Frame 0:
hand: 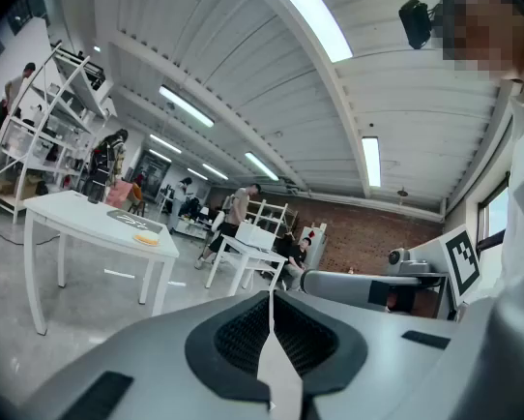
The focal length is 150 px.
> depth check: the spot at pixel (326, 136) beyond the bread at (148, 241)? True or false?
true
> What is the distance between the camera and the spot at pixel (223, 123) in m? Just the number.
3.13
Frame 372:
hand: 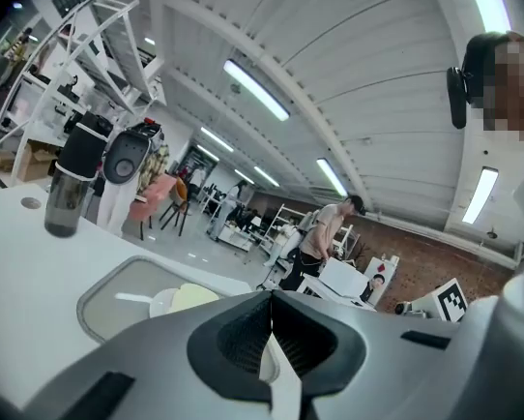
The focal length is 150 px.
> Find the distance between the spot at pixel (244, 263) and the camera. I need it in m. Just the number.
3.05
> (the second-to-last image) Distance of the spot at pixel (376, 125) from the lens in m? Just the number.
1.56
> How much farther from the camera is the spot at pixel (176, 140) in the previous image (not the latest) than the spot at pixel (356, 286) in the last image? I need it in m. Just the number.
3.91
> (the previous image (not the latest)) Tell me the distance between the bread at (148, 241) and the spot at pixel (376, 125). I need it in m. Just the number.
2.70
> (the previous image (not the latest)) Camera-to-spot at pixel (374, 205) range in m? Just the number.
2.95
